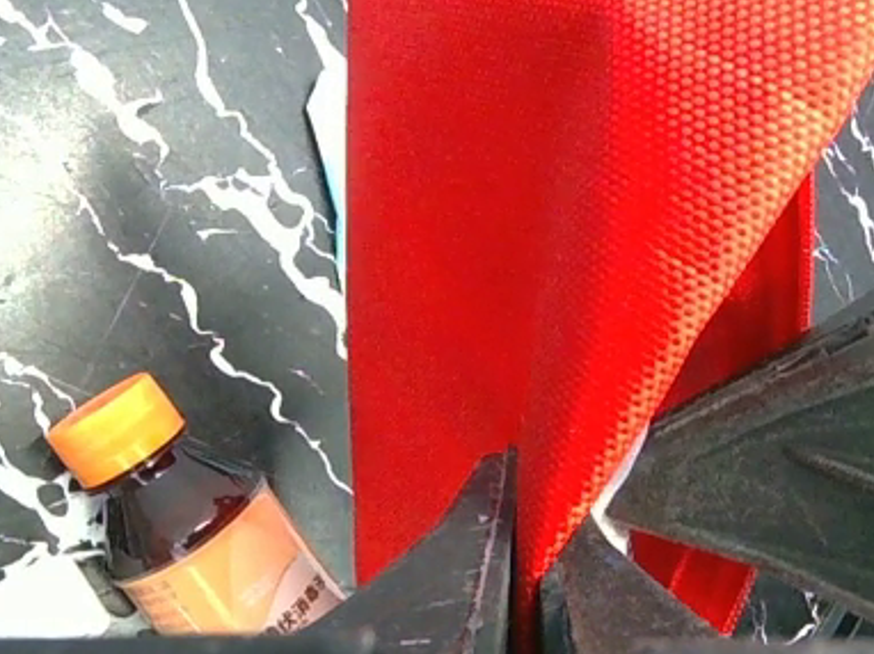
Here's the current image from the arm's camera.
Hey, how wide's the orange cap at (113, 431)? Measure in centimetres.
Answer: 1.9 cm
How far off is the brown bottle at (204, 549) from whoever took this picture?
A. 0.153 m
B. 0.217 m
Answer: B
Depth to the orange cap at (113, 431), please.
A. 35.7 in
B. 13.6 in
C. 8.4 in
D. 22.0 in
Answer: C
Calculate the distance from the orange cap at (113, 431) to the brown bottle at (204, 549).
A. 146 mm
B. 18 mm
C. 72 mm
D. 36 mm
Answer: D
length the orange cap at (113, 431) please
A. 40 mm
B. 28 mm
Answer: B
